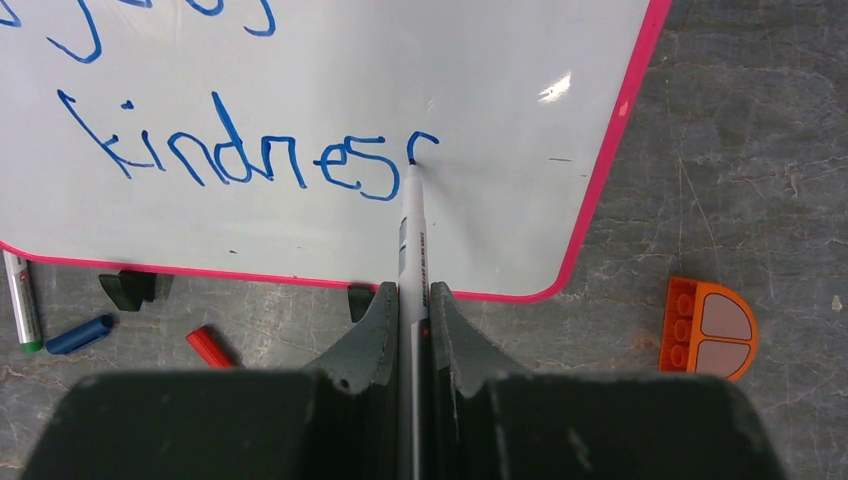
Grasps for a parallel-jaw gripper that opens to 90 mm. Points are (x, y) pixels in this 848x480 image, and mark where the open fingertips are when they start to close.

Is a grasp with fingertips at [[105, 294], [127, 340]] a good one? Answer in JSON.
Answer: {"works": false, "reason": "slips"}

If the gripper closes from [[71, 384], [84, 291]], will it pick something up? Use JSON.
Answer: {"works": true}

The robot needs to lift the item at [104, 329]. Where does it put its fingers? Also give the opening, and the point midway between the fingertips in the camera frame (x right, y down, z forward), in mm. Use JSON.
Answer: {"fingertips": [[73, 313], [97, 357]], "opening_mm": 35, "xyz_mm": [-230, 64, 292]}

